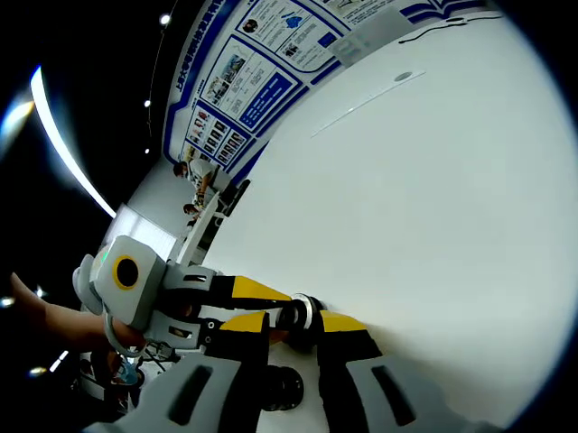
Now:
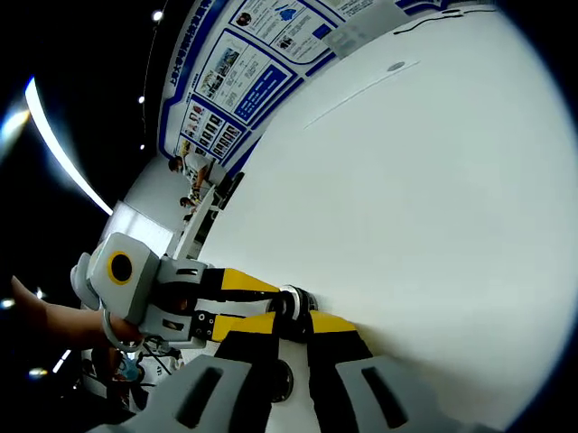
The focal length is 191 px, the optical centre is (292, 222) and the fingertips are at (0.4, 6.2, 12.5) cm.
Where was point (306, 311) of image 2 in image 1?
[317, 315]
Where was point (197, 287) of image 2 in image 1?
[206, 294]
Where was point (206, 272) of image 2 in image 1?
[215, 279]
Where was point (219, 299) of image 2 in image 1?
[227, 306]
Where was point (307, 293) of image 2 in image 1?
[319, 302]
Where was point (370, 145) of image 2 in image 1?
[379, 155]
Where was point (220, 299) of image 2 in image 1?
[229, 307]
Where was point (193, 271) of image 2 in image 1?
[201, 277]
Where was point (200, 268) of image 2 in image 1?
[208, 275]
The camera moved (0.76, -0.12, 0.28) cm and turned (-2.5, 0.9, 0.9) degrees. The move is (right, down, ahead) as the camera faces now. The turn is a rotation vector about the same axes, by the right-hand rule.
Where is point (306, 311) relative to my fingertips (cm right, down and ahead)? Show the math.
Same point in image 1: (317, 315)
Lens distortion: too large to triangulate
Estimated depth: about 11.7 cm
Right of the camera: about 0.9 cm
Down from the camera: about 5.9 cm
Offset = (right, down, depth) - fingertips = (0.9, 5.9, 11.7) - (0.4, 6.2, 12.5) = (0.5, -0.3, -0.8) cm
Between the fingers? yes
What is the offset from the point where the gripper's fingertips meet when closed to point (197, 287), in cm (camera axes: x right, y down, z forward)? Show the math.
Same point in image 1: (206, 294)
Lens distortion: too large to triangulate
Estimated depth: about 13.9 cm
Right of the camera: about -7.9 cm
Down from the camera: about 5.4 cm
Offset = (right, down, depth) - fingertips = (-7.9, 5.4, 13.9) - (0.4, 6.2, 12.5) = (-8.3, -0.8, 1.4) cm
Between the fingers? no
